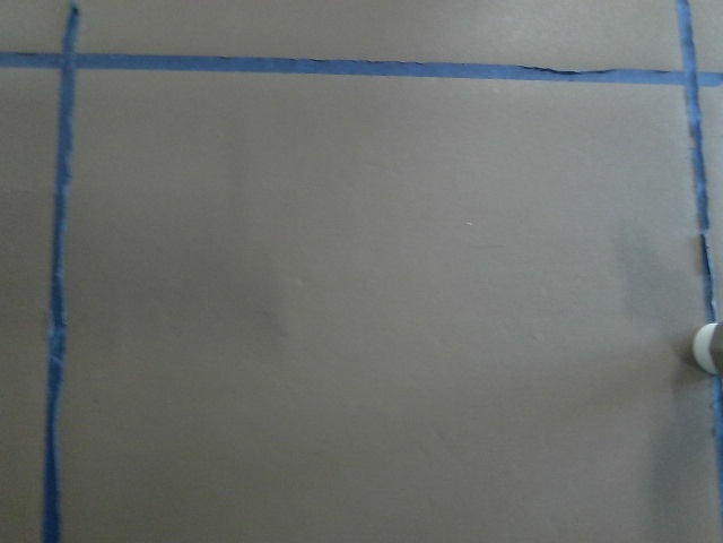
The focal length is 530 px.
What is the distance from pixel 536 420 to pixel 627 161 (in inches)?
6.96

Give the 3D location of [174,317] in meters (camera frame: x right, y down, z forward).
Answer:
(-0.111, 0.025, 0.312)

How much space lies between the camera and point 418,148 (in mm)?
333

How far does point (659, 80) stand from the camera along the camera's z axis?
349 mm

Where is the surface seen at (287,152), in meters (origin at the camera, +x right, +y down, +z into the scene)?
(-0.046, -0.076, 0.327)

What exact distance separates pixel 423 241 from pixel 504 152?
0.079 m

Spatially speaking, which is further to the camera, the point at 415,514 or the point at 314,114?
the point at 314,114

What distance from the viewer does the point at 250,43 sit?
1.091 feet

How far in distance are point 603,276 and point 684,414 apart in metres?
0.099

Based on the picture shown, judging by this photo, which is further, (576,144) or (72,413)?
(576,144)

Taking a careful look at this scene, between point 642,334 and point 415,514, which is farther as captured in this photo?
point 642,334

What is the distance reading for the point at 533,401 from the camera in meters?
0.322

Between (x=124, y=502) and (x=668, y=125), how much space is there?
411mm

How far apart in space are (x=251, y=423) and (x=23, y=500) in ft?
0.440

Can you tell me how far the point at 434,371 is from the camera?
1.049ft

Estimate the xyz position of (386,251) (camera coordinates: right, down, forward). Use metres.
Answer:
(0.015, -0.014, 0.325)

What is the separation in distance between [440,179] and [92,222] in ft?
0.701

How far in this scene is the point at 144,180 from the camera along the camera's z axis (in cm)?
31.9

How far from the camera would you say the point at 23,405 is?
0.301 meters

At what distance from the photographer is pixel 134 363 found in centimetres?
30.8

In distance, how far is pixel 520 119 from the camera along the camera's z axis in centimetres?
33.9
